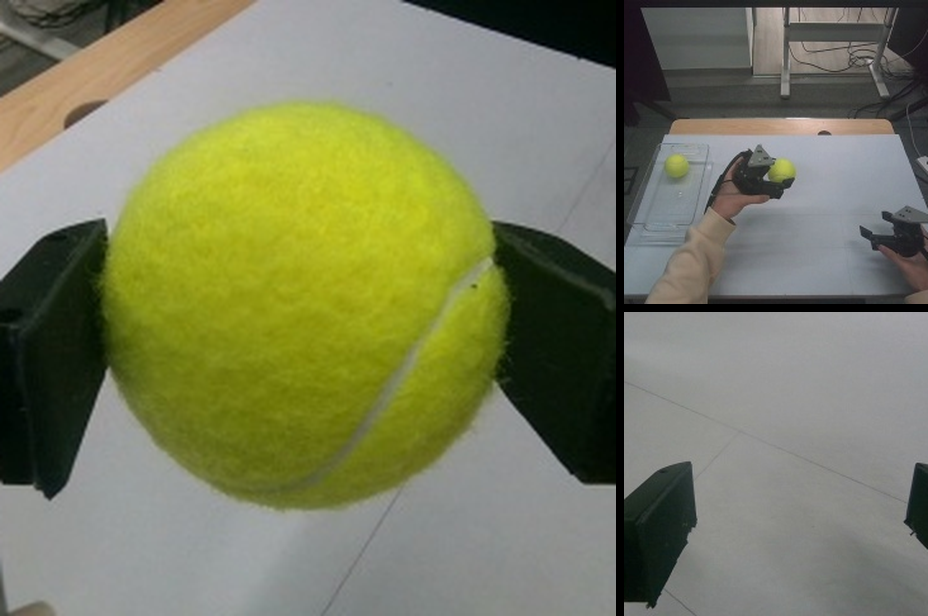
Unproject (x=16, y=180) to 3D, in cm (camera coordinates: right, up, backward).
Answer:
(-18.3, 8.0, -33.5)

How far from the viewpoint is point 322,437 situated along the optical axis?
83mm

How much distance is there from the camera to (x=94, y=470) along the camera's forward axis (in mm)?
231

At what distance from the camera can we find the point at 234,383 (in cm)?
8.1

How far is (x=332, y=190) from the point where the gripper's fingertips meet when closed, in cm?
3.1

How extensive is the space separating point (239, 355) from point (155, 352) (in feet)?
0.050

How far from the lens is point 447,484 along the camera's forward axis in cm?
23.8

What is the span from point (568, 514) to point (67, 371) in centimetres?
22.0

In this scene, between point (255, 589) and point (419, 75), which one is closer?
point (255, 589)

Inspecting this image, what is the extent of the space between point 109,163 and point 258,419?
31.1 cm

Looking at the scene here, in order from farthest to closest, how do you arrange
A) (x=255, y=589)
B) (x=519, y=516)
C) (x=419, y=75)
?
(x=419, y=75)
(x=519, y=516)
(x=255, y=589)

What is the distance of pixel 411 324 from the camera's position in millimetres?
81

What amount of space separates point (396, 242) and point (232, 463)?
1.66 inches

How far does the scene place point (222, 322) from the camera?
0.260 feet

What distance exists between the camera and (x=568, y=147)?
0.375m

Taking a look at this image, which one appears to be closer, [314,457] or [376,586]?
[314,457]

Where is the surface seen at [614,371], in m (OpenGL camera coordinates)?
(0.042, -0.009, -0.080)

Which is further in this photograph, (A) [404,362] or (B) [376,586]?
(B) [376,586]

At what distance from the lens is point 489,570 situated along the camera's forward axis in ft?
0.719

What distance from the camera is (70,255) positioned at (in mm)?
91

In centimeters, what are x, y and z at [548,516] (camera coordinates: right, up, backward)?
(9.6, -8.5, -23.3)

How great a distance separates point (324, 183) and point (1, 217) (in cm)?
30.2

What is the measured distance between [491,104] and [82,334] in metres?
0.382

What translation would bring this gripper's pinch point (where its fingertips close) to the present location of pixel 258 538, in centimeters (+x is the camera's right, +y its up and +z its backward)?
(-1.5, -9.6, -11.2)

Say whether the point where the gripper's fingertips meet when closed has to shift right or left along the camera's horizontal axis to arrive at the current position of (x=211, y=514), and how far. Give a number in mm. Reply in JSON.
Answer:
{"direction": "left", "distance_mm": 34}

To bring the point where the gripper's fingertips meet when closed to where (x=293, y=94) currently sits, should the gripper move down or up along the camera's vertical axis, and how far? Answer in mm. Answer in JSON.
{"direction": "up", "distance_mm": 149}

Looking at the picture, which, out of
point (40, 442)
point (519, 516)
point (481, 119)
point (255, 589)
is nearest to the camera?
point (40, 442)
